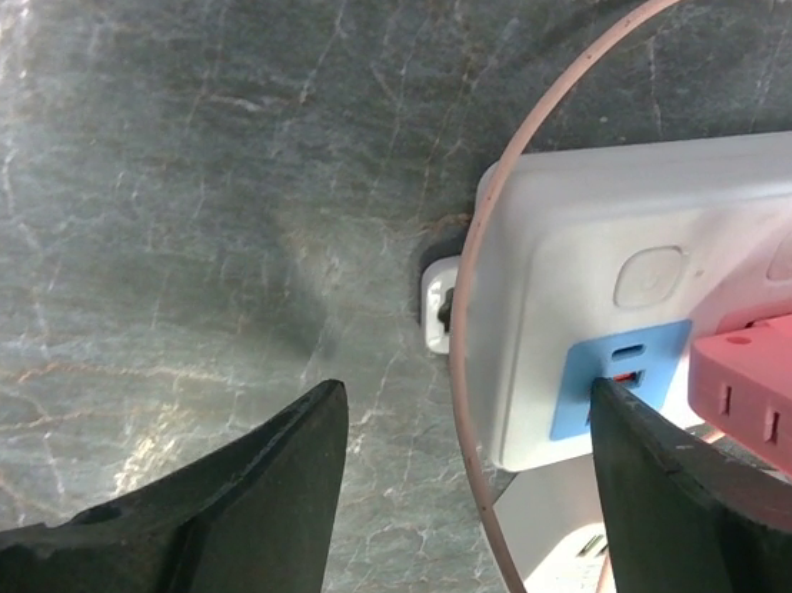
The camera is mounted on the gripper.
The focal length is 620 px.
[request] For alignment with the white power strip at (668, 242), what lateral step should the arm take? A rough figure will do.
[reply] 4 cm right.
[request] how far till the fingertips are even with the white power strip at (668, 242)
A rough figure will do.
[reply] Approximately 1 cm.
